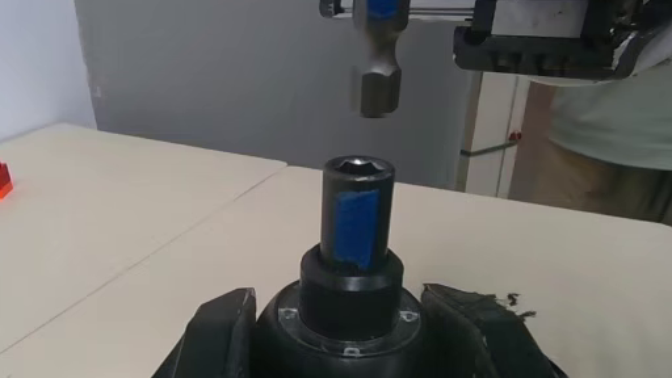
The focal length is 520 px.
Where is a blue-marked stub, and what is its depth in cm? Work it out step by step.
Position in the image: (356, 208)
Edges: (351, 263), (358, 191)
Span in pixels = √((358 - 351)² + (263 - 191)²) = 72 px
Actual span ≈ 1.1 cm
Distance = focal length × actual span / span in pixels = 520 × 1.1 / 72 = 7.9 cm
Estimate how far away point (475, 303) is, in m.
0.080
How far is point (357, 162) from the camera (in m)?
0.077
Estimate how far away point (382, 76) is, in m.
0.073
